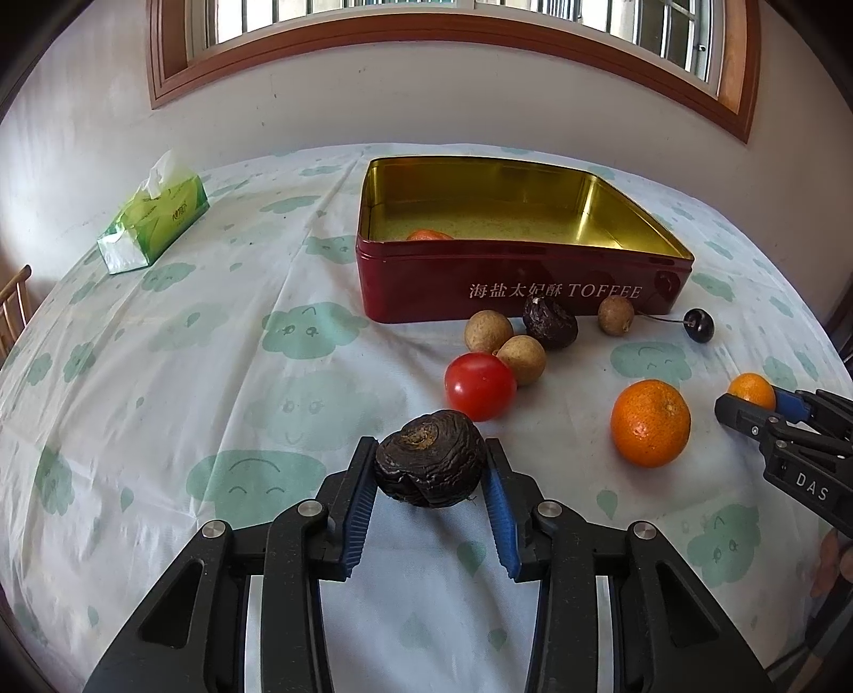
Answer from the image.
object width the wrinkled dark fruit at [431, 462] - 38 mm
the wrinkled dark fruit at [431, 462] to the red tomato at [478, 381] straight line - 44 mm
